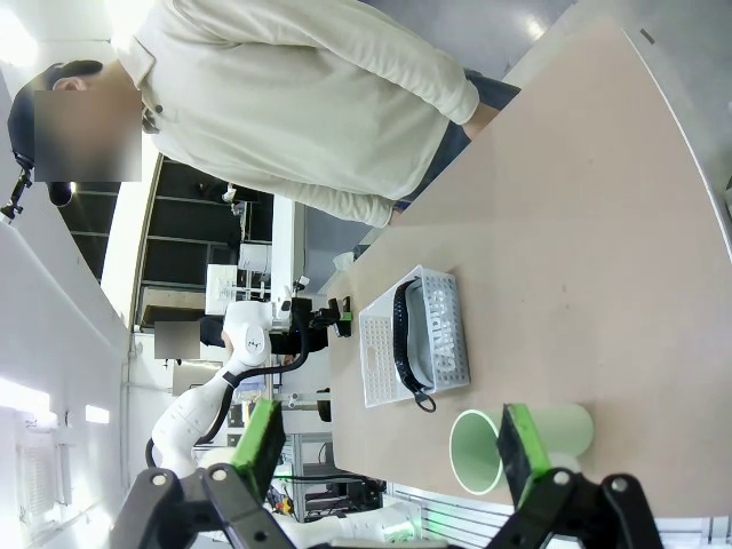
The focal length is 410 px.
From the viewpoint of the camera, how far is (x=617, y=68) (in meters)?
0.389

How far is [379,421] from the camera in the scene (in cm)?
95.4

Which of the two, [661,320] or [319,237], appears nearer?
[661,320]

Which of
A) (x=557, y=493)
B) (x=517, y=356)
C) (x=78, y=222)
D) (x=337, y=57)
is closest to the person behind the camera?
(x=557, y=493)

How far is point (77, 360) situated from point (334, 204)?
353.1cm

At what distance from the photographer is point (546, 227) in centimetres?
51.4

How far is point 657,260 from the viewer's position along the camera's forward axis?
0.355 m

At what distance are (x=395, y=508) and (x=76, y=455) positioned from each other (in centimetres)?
334.9

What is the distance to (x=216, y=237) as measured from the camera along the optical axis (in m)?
6.109

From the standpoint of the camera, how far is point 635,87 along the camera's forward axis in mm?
369

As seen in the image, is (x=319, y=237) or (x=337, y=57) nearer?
(x=337, y=57)

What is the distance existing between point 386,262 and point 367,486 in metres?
2.017

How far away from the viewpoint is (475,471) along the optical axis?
400mm

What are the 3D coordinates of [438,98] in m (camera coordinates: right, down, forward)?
(0.117, -0.299, 0.620)

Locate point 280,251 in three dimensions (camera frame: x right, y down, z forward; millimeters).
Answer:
(-481, -183, 2300)

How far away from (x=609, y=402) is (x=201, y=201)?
6443 millimetres

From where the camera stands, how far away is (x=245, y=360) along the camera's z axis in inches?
40.16

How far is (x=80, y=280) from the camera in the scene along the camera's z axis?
3.245 m

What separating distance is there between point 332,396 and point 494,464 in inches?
36.01

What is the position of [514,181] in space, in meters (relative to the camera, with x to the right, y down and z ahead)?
(0.219, -0.152, 0.576)

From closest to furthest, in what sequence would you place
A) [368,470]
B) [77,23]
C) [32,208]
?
[368,470] → [32,208] → [77,23]

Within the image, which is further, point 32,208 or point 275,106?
point 32,208

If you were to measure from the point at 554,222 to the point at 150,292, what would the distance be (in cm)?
630.9
